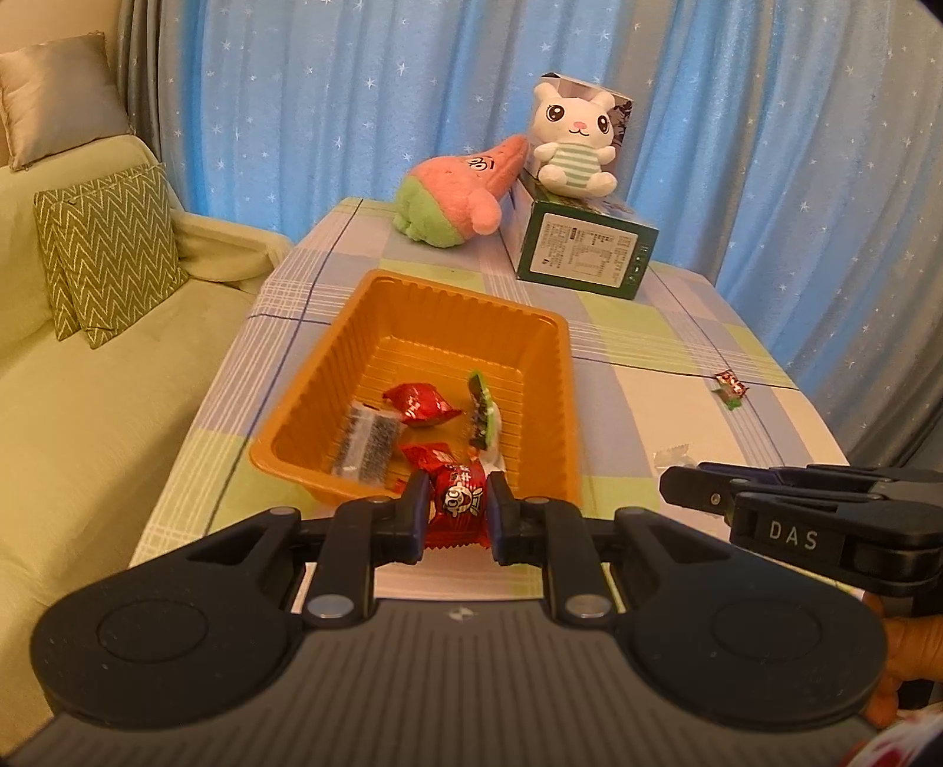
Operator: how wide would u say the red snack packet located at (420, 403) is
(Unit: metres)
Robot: 0.050 m
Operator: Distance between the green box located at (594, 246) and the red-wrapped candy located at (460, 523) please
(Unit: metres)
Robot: 0.563 m
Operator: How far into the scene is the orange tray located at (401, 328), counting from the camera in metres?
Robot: 0.466 m
